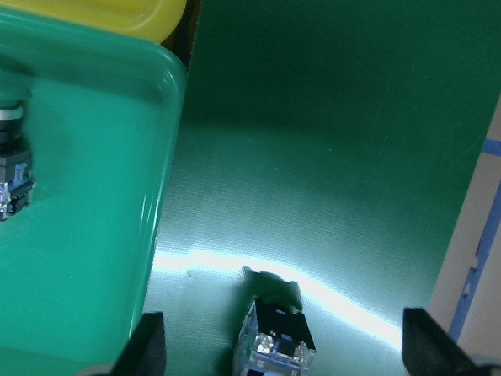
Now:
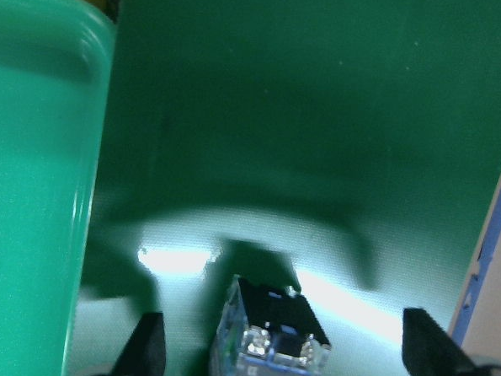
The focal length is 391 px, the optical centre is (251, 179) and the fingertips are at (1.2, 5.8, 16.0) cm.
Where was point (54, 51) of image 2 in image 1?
[137, 81]
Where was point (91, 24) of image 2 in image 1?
[167, 64]
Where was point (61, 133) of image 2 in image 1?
[138, 142]
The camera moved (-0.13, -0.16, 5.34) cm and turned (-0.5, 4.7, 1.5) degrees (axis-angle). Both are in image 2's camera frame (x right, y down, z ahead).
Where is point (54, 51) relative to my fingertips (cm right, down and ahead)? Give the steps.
Same point in image 1: (137, 81)
Lens distortion: small
Corrected for the turn = (137, 81) rotated by (0.5, -4.7, -1.5) degrees = (98, 78)
Parallax in x = 98 - 54 = 44 px
Pixels from centre = 98 - 251 = -153 px
Depth = (focal length × move right - pixels from centre × move ahead) / parallax = (391 × (-0.13) - (-153) × 5.34) / 44 = (-50.83 - (-817.02)) / 44 = 766.19 / 44 = 17.4 cm
Right of the camera = (x - centre x) × depth / focal length = (54 - 251) × 17.4 / 391 = -8.8 cm
Down from the camera = (y - centre y) × depth / focal length = (51 - 179) × 17.4 / 391 = -5.7 cm
Offset = (right, down, depth) - fingertips = (-8.8, -5.7, 17.4) - (1.2, 5.8, 16.0) = (-10.0, -11.5, 1.4) cm
Between the fingers? no
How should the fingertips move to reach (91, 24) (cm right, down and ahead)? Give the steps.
Same point in image 1: (167, 64)
Lens distortion: small
Corrected for the turn = (167, 64) rotated by (0.5, -4.7, -1.5) degrees = (129, 60)
Parallax in x = 129 - 91 = 38 px
Pixels from centre = 129 - 251 = -122 px
Depth = (focal length × move right - pixels from centre × move ahead) / parallax = (391 × (-0.13) - (-122) × 5.34) / 38 = (-50.83 - (-651.48)) / 38 = 600.65 / 38 = 15.8 cm
Right of the camera = (x - centre x) × depth / focal length = (91 - 251) × 15.8 / 391 = -6.5 cm
Down from the camera = (y - centre y) × depth / focal length = (24 - 179) × 15.8 / 391 = -6.3 cm
Offset = (right, down, depth) - fingertips = (-6.5, -6.3, 15.8) - (1.2, 5.8, 16.0) = (-7.7, -12.1, -0.2) cm
Between the fingers? no
